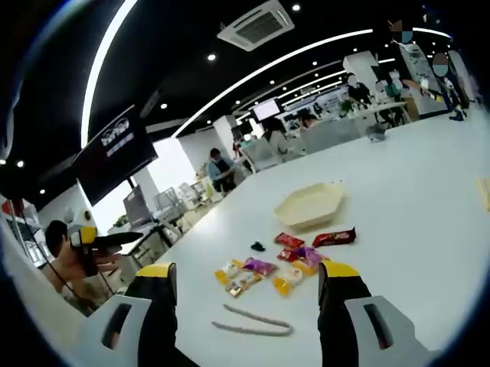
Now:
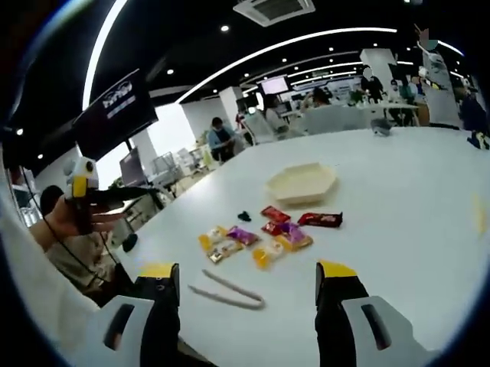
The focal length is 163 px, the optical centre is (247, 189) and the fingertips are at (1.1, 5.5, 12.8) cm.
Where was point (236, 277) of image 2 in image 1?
[259, 307]
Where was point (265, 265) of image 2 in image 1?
[287, 292]
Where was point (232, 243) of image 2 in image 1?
[250, 275]
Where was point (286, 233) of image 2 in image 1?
[303, 258]
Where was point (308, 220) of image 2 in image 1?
[322, 241]
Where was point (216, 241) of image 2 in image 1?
[233, 274]
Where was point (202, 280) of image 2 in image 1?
[224, 314]
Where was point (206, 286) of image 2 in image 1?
[229, 320]
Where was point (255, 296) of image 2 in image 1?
[282, 323]
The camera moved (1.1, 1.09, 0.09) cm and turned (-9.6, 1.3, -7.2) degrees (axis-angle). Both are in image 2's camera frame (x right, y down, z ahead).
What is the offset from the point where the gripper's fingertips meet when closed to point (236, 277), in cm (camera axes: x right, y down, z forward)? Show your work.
In image 1: (259, 307)
Lens distortion: too large to triangulate
Estimated depth: about 25.7 cm
Right of the camera: about -1.9 cm
Down from the camera: about 15.5 cm
From the fingertips = (right, down, depth) - fingertips = (-1.9, 15.5, 25.7) - (1.1, 5.5, 12.8) = (-3.0, 10.0, 12.9) cm
Is that point where the fingertips would close? no
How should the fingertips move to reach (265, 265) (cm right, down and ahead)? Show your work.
In image 1: (287, 292)
Lens distortion: too large to triangulate
Estimated depth: about 25.3 cm
Right of the camera: about 2.9 cm
Down from the camera: about 12.9 cm
From the fingertips = (right, down, depth) - fingertips = (2.9, 12.9, 25.3) - (1.1, 5.5, 12.8) = (1.8, 7.4, 12.5) cm
Is that point where the fingertips would close? no
